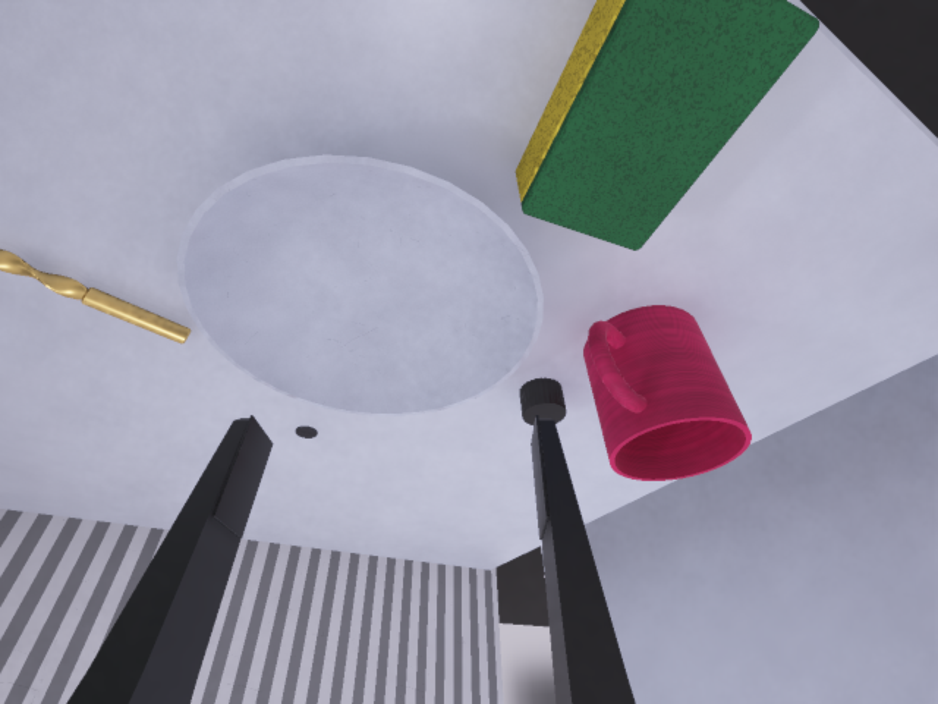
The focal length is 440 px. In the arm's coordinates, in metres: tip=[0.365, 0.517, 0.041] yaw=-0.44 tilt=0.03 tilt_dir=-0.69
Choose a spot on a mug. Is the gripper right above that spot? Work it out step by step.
Mug: pixel (667, 396)
Going straight down, the gripper lands at: (418, 205)
Error right in the image ≈ 0.126 m
Error up in the image ≈ -0.083 m
Image right, in the arm's axes = (cos(yaw), sin(yaw)) = (cos(-0.44), sin(-0.44)) = (0.905, -0.426)
Image up, in the arm's axes = (-sin(yaw), cos(yaw)) = (0.426, 0.905)
Move = error right × image right + error up × image up = 0.126 × (0.905, -0.426) + (-0.083) × (0.426, 0.905) = (0.079, -0.129) m
Goal = tip + move = (0.365, 0.517) + (0.079, -0.129) = (0.444, 0.388) m
Distance to move = √(0.079² + (-0.129)²) = 0.151 m
Lined up (within 0.02 m)? 0.151 ≥ 0.02, so no
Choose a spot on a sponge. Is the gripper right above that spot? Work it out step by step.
Sponge: pixel (651, 107)
Going straight down, the gripper lands at: (418, 205)
Error right in the image ≈ 0.088 m
Error up in the image ≈ 0.050 m
Image right, in the arm's axes = (cos(yaw), sin(yaw)) = (cos(-0.44), sin(-0.44)) = (0.905, -0.426)
Image up, in the arm's axes = (-sin(yaw), cos(yaw)) = (0.426, 0.905)
Move = error right × image right + error up × image up = 0.088 × (0.905, -0.426) + 0.050 × (0.426, 0.905) = (0.101, 0.008) m
Goal = tip + move = (0.365, 0.517) + (0.101, 0.008) = (0.466, 0.525) m
Distance to move = √(0.101² + 0.008²) = 0.101 m
Lined up (within 0.02 m)? 0.101 ≥ 0.02, so no
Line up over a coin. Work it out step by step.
Coin: pixel (307, 431)
Going straight down, the gripper lands at: (418, 205)
Error right in the image ≈ -0.120 m
Error up in the image ≈ -0.219 m
Image right, in the arm's axes = (cos(yaw), sin(yaw)) = (cos(-0.44), sin(-0.44)) = (0.905, -0.426)
Image up, in the arm's axes = (-sin(yaw), cos(yaw)) = (0.426, 0.905)
Move = error right × image right + error up × image up = -0.120 × (0.905, -0.426) + (-0.219) × (0.426, 0.905) = (-0.202, -0.147) m
Goal = tip + move = (0.365, 0.517) + (-0.202, -0.147) = (0.163, 0.370) m
Distance to move = √((-0.202)² + (-0.147)²) = 0.250 m
Already lined up (within 0.02 m)? 0.250 ≥ 0.02, so no
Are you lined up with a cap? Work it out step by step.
Cap: pixel (543, 401)
Going straight down, the gripper lands at: (418, 205)
Error right in the image ≈ 0.073 m
Error up in the image ≈ -0.153 m
Image right, in the arm's axes = (cos(yaw), sin(yaw)) = (cos(-0.44), sin(-0.44)) = (0.905, -0.426)
Image up, in the arm's axes = (-sin(yaw), cos(yaw)) = (0.426, 0.905)
Move = error right × image right + error up × image up = 0.073 × (0.905, -0.426) + (-0.153) × (0.426, 0.905) = (0.001, -0.170) m
Goal = tip + move = (0.365, 0.517) + (0.001, -0.170) = (0.366, 0.347) m
Distance to move = √(0.001² + (-0.170)²) = 0.170 m
Lined up (within 0.02 m)? 0.170 ≥ 0.02, so no
